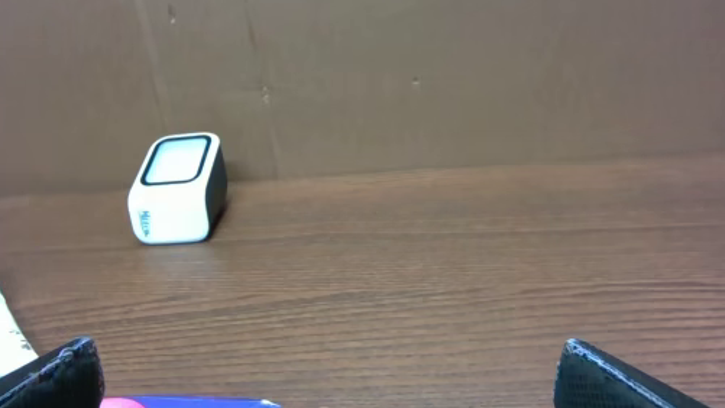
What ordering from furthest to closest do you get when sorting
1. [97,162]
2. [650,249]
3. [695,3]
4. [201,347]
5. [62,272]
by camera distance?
[97,162] > [695,3] > [62,272] > [650,249] > [201,347]

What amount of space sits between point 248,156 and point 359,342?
1.196 feet

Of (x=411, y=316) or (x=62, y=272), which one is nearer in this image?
(x=411, y=316)

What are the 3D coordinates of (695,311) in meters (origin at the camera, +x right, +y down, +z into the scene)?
(0.237, 0.077, 0.355)

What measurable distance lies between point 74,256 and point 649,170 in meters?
0.662

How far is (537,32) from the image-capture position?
0.543 m

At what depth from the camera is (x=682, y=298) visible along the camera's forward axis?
1.208 feet

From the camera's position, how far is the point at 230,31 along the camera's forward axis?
563mm

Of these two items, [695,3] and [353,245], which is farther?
[695,3]

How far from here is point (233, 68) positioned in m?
0.583

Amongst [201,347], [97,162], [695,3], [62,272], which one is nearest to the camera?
[201,347]

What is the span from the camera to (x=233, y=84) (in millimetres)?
593

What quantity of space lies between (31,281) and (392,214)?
15.32 inches

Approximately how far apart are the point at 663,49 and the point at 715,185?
159 millimetres

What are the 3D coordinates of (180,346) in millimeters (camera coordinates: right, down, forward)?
(-144, 112, 361)

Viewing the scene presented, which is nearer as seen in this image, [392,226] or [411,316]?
[411,316]

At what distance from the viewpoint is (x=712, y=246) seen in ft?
1.387

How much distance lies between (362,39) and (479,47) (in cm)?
13.7

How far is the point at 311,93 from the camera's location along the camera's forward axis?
23.27 inches

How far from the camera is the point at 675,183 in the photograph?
1.747 feet

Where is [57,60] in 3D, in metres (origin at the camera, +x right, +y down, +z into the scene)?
(-0.411, -0.194, 0.593)

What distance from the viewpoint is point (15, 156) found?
66.3cm

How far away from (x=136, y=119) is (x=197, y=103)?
95mm
